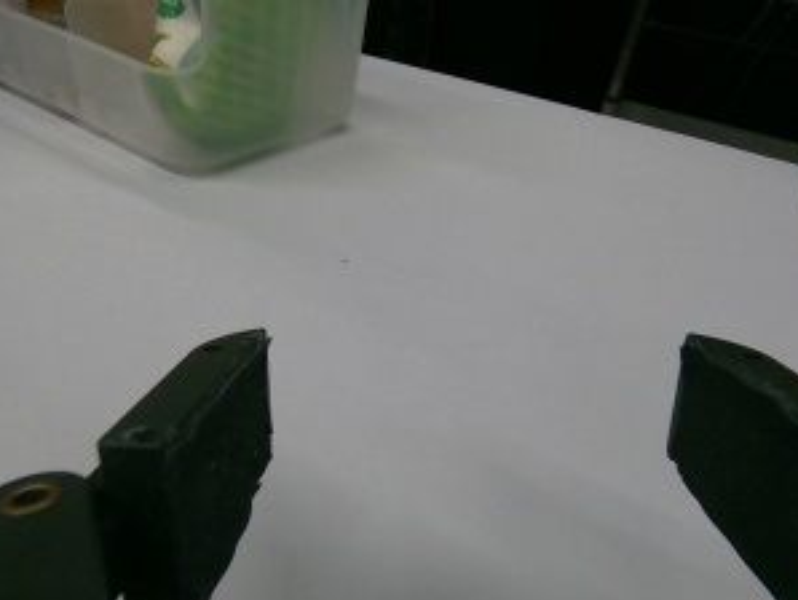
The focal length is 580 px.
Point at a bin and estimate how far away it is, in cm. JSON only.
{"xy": [183, 108], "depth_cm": 25.9}
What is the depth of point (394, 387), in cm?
18.3
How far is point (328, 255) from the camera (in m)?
0.24
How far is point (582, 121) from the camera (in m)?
0.44
